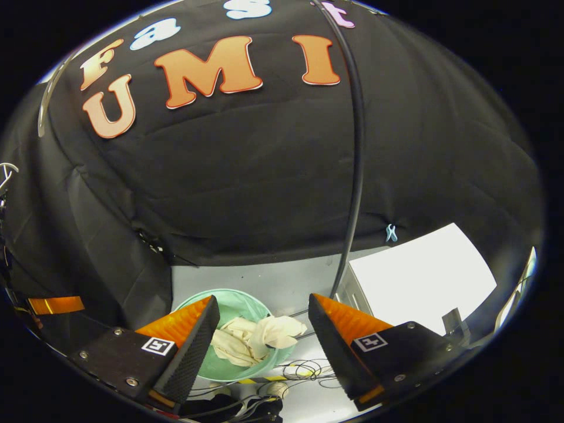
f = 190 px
[INFO] the point at x=173, y=169 vs the point at x=227, y=249 nearer: The point at x=173, y=169.
[INFO] the point at x=265, y=265 vs the point at x=144, y=237 nearer: The point at x=144, y=237.
[INFO] the point at x=383, y=275 vs the point at x=138, y=267 nearer: The point at x=383, y=275.
[INFO] sensor-to-point at x=405, y=160 distance: 844 mm.
